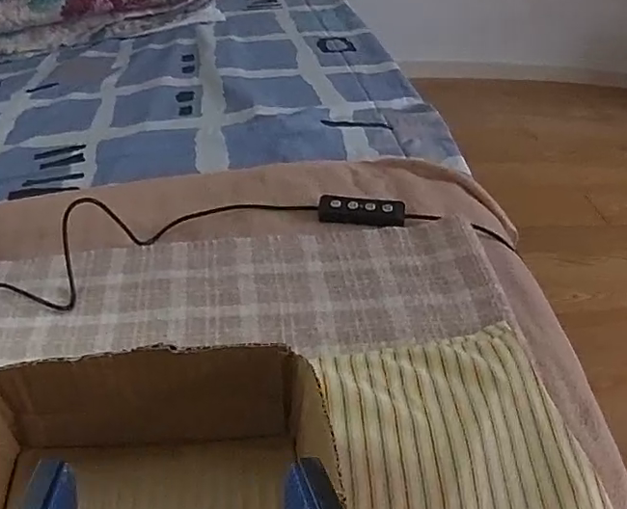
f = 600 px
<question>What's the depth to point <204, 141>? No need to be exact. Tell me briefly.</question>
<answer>63 cm, roughly.</answer>
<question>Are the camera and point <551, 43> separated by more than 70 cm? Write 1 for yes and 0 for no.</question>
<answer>1</answer>
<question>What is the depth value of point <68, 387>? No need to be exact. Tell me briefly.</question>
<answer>It's roughly 27 cm from the lens.</answer>
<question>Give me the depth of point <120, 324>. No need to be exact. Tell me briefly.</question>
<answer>Somewhere near 38 cm.</answer>
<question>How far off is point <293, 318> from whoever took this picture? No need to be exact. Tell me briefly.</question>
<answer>38 cm.</answer>
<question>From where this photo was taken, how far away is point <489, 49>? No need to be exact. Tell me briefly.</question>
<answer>Somewhere near 161 cm.</answer>
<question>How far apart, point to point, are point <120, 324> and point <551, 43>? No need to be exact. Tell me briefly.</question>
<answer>My estimate is 164 cm.</answer>
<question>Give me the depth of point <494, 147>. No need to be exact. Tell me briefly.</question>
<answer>Maybe 130 cm.</answer>
